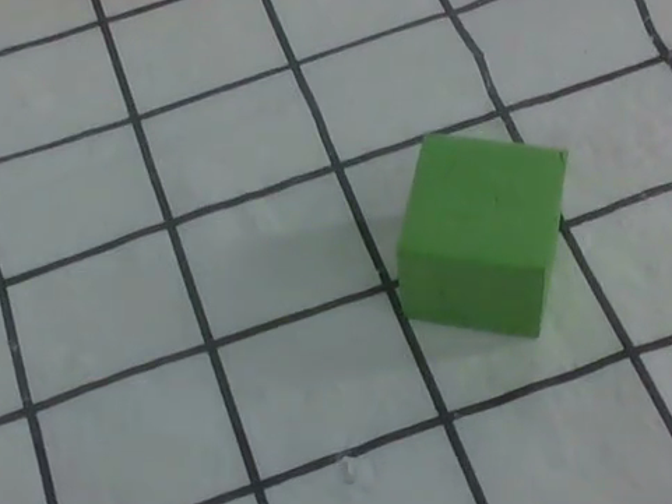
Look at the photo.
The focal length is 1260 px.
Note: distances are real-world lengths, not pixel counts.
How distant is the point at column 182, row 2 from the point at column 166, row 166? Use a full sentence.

The segment joining the point at column 166, row 166 and the point at column 182, row 2 has a length of 5.9 centimeters.

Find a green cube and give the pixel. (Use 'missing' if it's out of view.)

column 485, row 232

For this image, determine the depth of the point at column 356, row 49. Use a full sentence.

Judging by eye, the point at column 356, row 49 is 36.0 centimeters from the camera.

